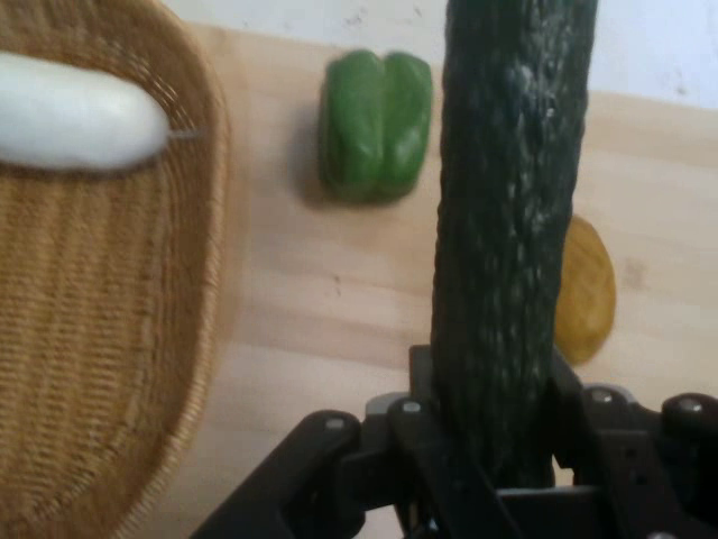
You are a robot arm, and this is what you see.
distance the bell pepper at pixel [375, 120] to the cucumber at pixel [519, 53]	25.4 centimetres
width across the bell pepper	6.2 centimetres
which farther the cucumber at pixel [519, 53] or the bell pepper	The bell pepper
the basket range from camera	39.7 centimetres
